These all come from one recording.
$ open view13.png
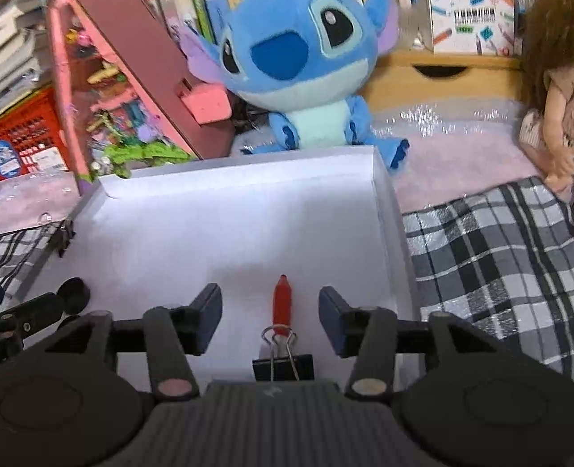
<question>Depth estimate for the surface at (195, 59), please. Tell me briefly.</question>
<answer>I'd estimate 0.310m.</answer>
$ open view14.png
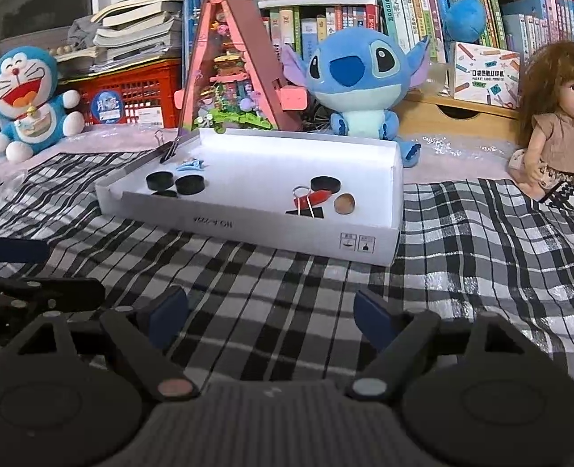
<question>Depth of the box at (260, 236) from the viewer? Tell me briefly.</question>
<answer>0.270m.</answer>
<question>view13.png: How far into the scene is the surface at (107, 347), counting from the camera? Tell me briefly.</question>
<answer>It's 0.069m away.</answer>
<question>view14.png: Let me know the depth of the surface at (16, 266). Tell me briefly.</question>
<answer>Roughly 0.243m.</answer>
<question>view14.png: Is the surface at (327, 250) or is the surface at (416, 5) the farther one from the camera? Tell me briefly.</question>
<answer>The surface at (416, 5) sits farther back.</answer>
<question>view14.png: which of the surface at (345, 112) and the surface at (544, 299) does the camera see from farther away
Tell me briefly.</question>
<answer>The surface at (345, 112) is further away.</answer>
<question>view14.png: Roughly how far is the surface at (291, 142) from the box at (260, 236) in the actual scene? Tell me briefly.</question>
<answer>Approximately 0.223m.</answer>
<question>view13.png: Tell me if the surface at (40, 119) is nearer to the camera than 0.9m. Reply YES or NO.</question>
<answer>YES</answer>
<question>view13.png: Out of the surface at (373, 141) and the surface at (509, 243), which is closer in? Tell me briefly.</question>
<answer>The closer one is the surface at (509, 243).</answer>
